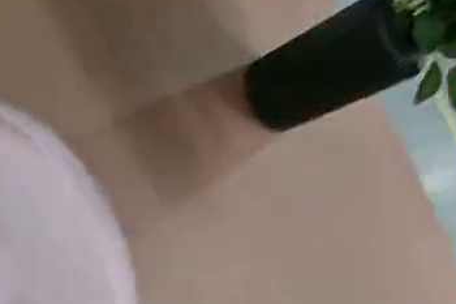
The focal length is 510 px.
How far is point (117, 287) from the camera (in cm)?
23.9
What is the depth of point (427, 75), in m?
0.498
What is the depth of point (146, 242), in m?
0.455
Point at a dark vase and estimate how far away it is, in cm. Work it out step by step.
Location: (331, 63)
Edge pixels: (308, 30), (349, 103)
Size in the image = √((349 − 308)² + (103 − 30)²) = 84 px
Real size ≈ 9.0 cm
Depth = focal length × real size / size in the image = 510 × 9.0 / 84 = 54.6 cm
